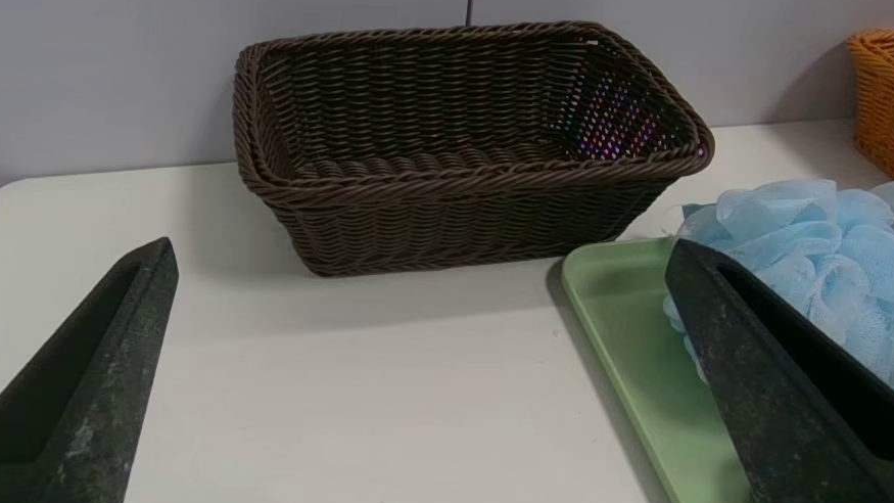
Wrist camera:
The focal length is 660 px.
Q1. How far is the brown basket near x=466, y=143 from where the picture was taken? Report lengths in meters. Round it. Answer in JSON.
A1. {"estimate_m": 0.57}

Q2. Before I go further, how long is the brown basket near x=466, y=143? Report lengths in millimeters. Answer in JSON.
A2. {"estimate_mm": 293}

